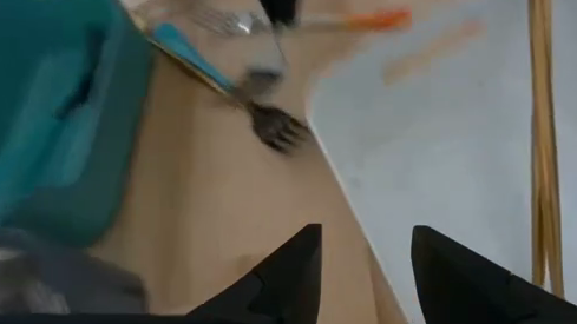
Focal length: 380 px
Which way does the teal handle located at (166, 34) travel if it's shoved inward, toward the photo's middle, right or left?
right

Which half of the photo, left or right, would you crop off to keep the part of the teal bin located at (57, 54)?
right

